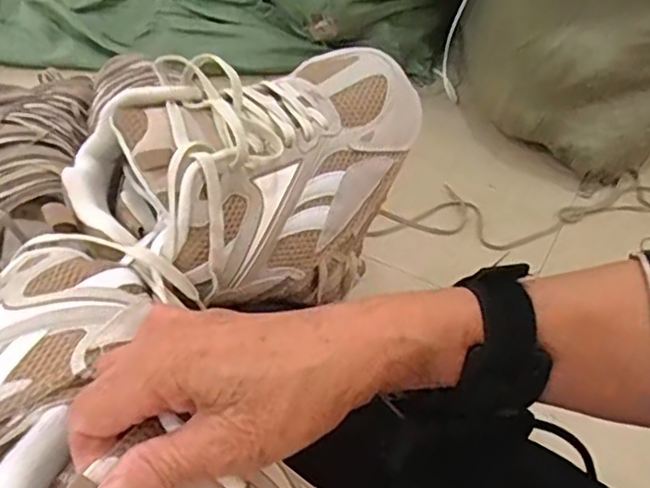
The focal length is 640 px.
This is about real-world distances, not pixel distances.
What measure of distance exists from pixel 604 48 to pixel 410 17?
428 mm

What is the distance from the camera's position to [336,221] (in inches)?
16.07

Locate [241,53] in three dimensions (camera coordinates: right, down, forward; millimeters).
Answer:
(-180, -411, 1375)

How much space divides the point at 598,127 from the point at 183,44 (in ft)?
2.94

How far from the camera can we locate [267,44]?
4.532 ft

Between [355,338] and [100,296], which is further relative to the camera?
[100,296]

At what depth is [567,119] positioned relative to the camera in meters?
1.01

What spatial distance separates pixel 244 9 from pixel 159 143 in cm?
120.6

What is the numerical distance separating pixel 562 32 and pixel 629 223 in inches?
12.54

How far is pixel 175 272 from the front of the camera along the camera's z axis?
0.36 metres

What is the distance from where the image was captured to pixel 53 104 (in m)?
0.86

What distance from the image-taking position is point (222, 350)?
236mm

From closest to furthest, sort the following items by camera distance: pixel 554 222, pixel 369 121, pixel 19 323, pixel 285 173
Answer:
pixel 19 323 → pixel 285 173 → pixel 369 121 → pixel 554 222

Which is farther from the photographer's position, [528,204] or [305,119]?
[528,204]

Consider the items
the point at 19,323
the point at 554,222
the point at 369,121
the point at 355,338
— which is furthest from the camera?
the point at 554,222

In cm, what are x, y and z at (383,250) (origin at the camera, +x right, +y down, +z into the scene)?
(9.2, 1.0, 100.9)

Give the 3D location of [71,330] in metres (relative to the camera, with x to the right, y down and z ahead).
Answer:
(-0.121, 0.041, 0.304)

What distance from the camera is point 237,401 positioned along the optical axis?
0.23 m

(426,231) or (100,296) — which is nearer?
(100,296)

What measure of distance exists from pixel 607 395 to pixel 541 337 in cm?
4.0

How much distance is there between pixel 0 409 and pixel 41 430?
0.02m

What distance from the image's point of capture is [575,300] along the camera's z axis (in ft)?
0.85

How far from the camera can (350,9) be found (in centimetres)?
124.2
